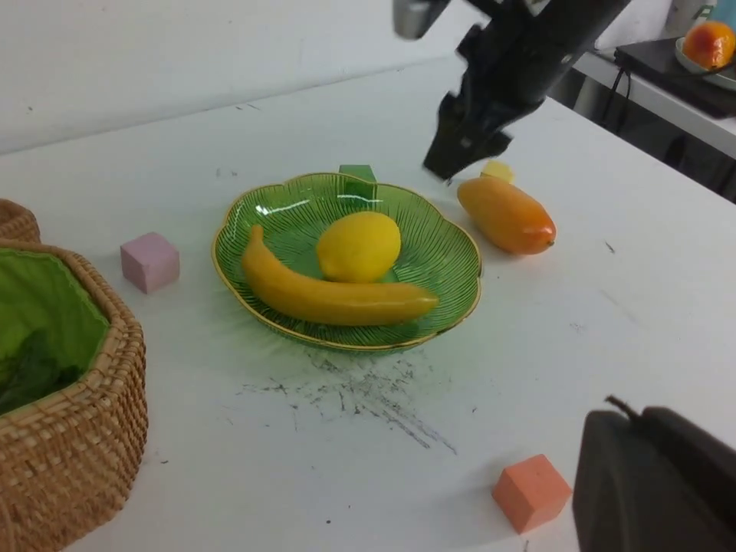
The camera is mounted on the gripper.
Tell me if the green cube at column 356, row 173 is beyond 1.8 metres from the camera.
Options: No | Yes
No
Point column 239, row 118 and the green cube at column 356, row 173: distance?
Options: 0.212 metres | 0.098 metres
0.212 metres
Say which is more distant from the camera: point column 303, row 499 or point column 556, row 329.
Options: point column 556, row 329 | point column 303, row 499
point column 556, row 329
I want to know how far point column 49, row 424 is from the camera.
Options: 0.359 metres | 0.174 metres | 1.520 metres | 0.739 metres
0.359 metres
